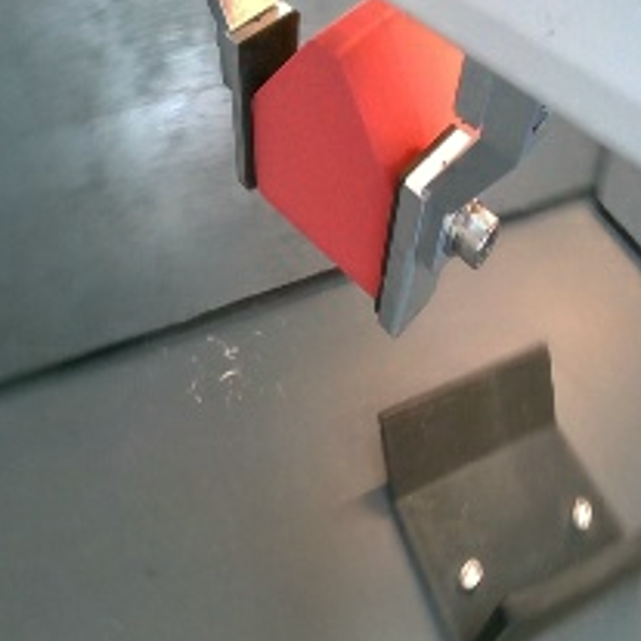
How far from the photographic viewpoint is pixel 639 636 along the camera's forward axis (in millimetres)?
263

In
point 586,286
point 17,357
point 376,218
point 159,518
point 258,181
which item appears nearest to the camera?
point 376,218

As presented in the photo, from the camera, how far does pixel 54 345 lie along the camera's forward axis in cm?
32.6

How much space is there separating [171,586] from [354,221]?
0.206m

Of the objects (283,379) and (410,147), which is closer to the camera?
(410,147)

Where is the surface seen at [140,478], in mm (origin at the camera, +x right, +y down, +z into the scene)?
(-111, 73, 294)

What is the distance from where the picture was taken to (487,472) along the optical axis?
301 mm

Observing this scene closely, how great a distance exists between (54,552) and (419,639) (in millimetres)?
206

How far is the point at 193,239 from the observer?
0.351m

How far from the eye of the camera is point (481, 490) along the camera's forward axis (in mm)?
294

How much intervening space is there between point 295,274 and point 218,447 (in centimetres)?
11.9

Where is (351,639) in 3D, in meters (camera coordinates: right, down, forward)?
(0.016, 0.126, 0.254)

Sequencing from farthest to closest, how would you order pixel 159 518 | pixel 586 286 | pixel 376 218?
1. pixel 586 286
2. pixel 159 518
3. pixel 376 218

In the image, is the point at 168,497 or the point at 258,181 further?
the point at 168,497

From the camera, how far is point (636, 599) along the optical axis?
272mm

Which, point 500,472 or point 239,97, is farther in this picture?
point 500,472

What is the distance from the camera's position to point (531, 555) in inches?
10.81

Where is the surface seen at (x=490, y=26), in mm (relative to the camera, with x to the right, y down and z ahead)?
(23, -30, 68)

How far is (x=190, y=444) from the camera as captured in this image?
1.012ft

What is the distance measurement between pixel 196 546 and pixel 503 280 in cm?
28.0

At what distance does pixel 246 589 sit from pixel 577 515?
19.1 cm

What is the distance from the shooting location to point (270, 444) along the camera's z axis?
311mm

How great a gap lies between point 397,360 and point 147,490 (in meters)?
0.181
